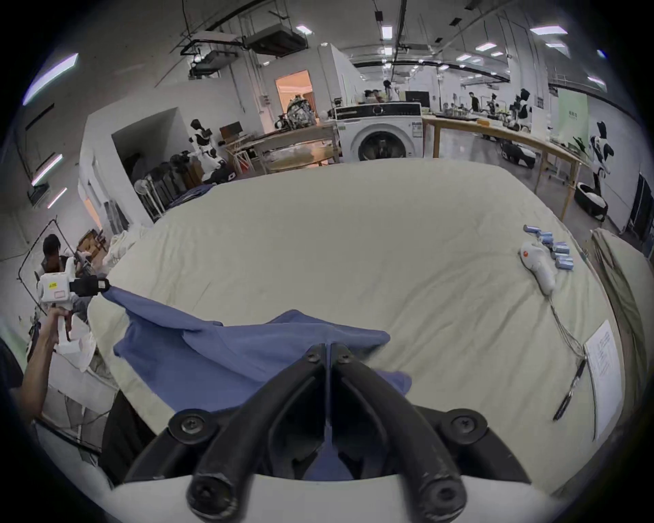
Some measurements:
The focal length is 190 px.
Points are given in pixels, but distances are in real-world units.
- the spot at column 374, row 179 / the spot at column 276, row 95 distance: 648.0 centimetres.
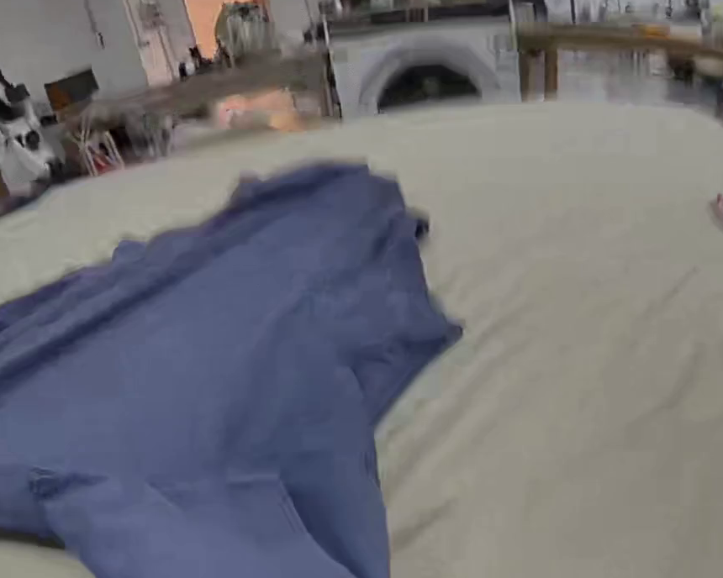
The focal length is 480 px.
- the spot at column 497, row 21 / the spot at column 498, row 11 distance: 3.7 centimetres.
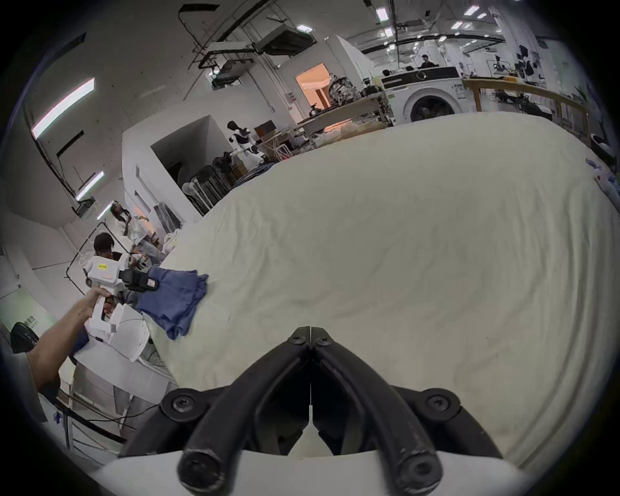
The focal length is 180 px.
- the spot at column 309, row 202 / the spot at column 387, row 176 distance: 19.2 centimetres.
